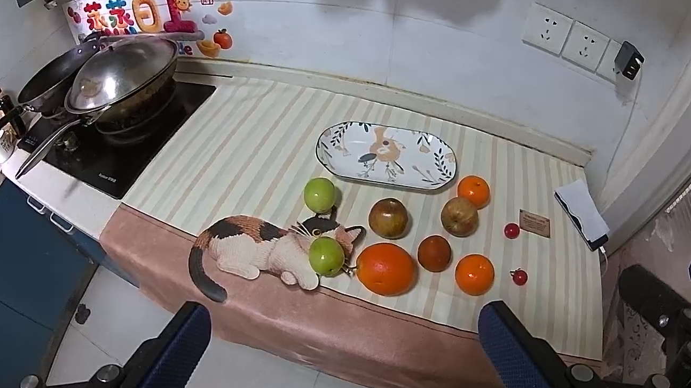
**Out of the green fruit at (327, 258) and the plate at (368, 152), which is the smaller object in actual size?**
the green fruit

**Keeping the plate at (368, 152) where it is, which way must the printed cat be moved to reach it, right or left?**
right

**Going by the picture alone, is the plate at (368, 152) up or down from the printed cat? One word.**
up

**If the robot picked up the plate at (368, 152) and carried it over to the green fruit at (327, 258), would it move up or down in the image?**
down

